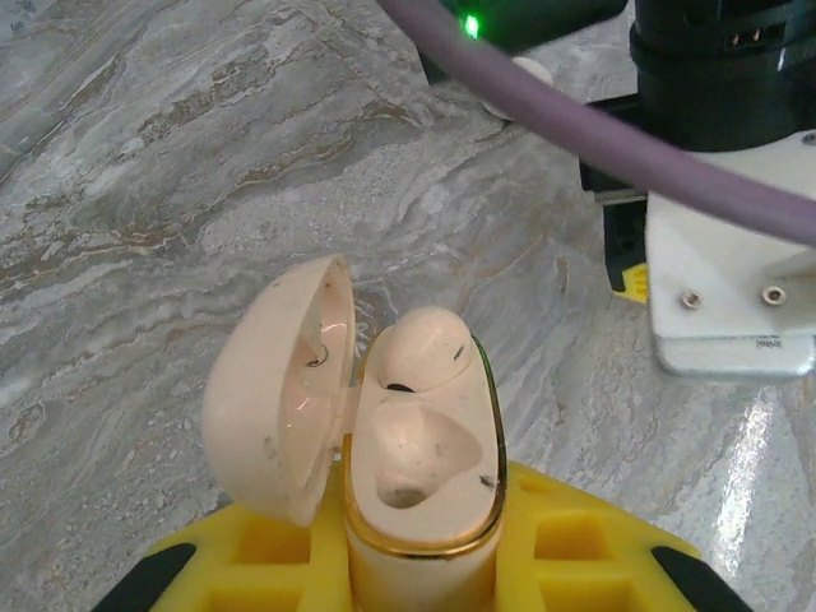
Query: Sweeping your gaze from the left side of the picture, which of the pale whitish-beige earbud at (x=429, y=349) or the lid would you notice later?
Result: the pale whitish-beige earbud
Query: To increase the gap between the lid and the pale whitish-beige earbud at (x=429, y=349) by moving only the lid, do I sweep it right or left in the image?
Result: left
